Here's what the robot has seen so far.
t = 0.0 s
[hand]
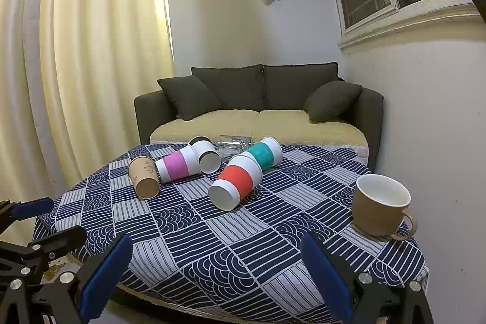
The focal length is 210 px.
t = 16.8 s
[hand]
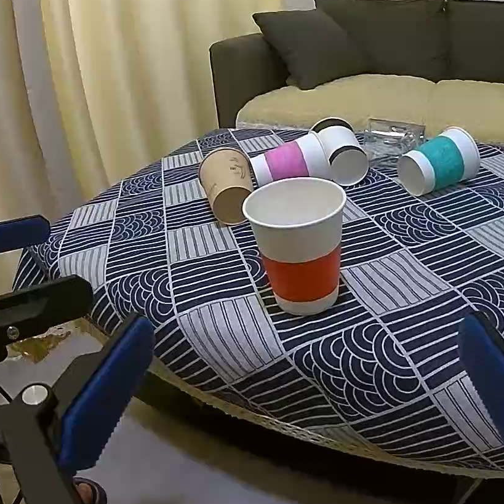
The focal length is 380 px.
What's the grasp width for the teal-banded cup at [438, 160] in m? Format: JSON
{"result_m": 0.062}
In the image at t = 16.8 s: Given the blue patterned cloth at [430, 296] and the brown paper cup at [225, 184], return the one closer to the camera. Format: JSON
{"result": "blue patterned cloth"}
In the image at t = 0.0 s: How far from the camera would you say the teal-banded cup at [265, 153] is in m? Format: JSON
{"result_m": 0.451}
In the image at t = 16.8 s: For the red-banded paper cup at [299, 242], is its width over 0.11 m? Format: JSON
{"result": false}
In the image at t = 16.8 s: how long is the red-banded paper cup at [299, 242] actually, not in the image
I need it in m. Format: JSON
{"result_m": 0.107}
